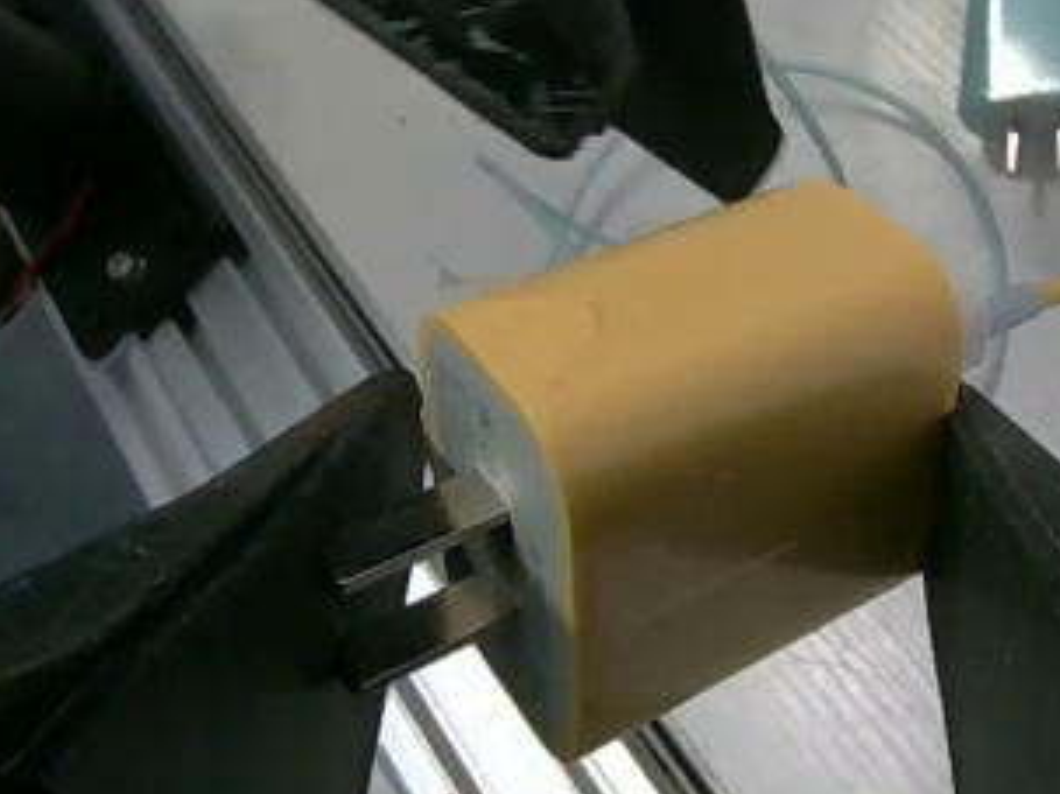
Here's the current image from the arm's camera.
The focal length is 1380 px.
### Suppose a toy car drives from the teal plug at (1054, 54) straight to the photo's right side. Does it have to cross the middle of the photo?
no

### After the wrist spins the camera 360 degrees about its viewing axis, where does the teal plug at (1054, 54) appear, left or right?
right

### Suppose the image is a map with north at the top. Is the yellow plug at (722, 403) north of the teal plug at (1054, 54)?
no

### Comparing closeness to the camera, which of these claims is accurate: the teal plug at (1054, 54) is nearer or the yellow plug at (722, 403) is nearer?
the yellow plug is nearer

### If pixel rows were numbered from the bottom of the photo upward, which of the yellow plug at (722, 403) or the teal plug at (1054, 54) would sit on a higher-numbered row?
the teal plug

